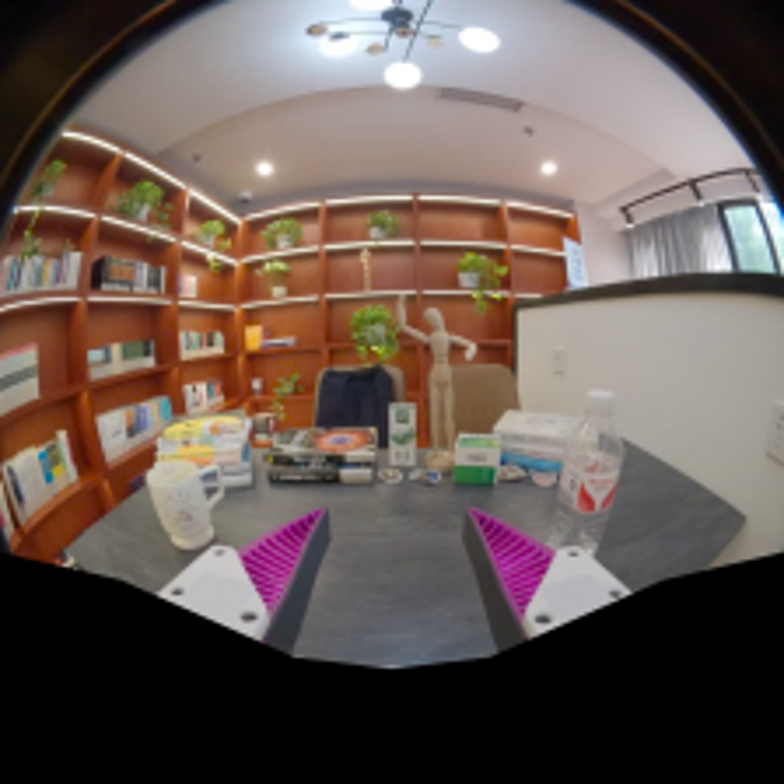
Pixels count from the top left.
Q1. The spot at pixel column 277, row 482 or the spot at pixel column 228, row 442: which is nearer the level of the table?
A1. the spot at pixel column 277, row 482

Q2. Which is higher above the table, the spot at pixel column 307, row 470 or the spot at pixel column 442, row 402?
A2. the spot at pixel column 442, row 402

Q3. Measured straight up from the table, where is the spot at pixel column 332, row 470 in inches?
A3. 1.0 in

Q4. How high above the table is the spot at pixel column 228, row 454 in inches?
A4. 2.2 in

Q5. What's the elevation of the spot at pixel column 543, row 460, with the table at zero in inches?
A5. 1.0 in

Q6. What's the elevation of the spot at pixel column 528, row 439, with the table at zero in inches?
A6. 2.5 in

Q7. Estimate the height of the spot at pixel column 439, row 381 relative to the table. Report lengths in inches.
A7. 7.1 in

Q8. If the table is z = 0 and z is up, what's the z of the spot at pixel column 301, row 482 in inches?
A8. 0.0 in

